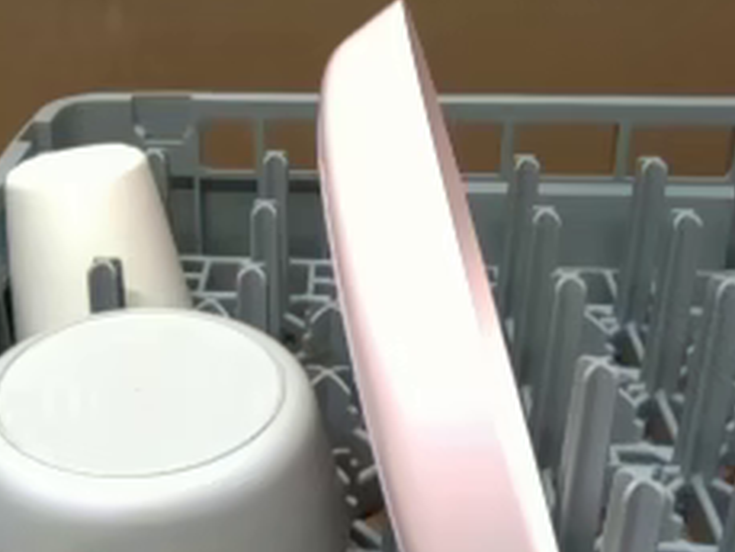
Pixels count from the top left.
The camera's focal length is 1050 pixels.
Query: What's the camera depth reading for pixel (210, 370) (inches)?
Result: Roughly 11.3 in.
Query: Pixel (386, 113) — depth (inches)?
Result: Roughly 7.2 in from the viewpoint.
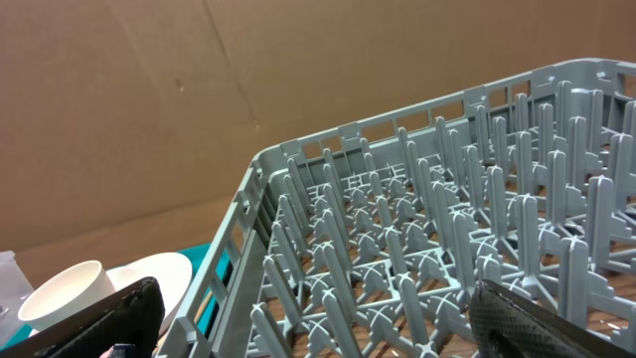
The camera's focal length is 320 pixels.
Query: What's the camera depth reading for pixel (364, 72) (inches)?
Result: Roughly 21.6 in.
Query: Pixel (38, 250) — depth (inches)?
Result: Roughly 28.8 in from the viewpoint.
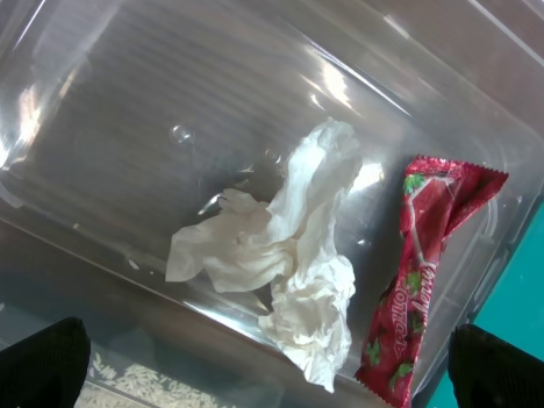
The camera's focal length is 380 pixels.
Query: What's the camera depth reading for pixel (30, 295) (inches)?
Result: Roughly 7.8 in.
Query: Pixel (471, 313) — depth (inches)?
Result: Roughly 10.0 in from the viewpoint.
